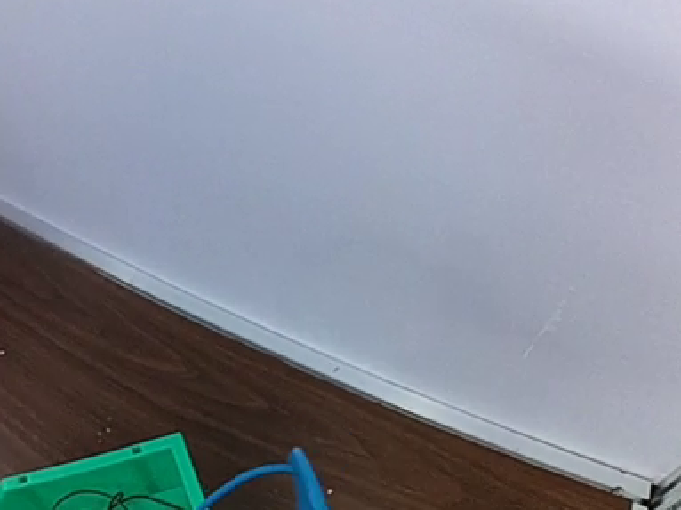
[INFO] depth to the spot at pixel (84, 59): 46 cm
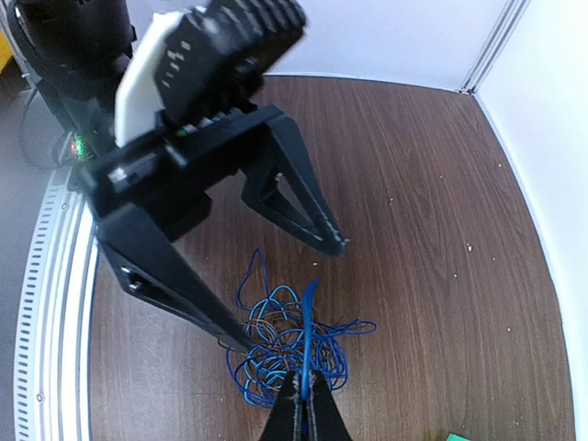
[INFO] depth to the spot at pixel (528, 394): 32 cm
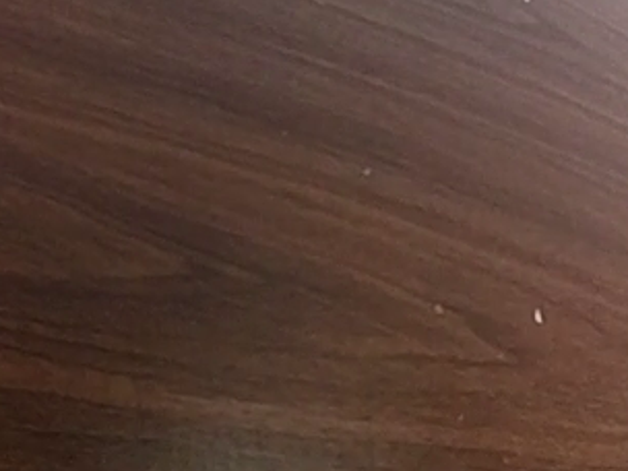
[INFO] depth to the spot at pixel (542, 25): 33 cm
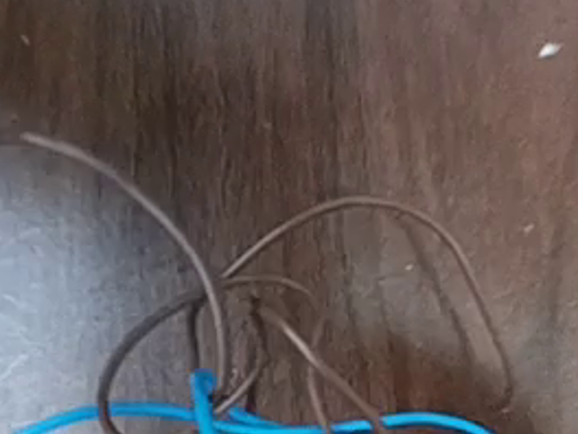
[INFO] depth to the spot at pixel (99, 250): 17 cm
